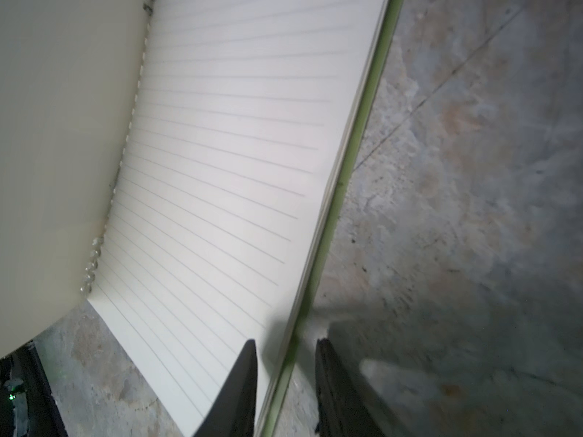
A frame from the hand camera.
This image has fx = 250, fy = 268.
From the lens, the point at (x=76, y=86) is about 12.5 cm away.
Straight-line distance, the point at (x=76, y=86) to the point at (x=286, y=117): 11.4 cm.
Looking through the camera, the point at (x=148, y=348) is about 15.2 cm away.
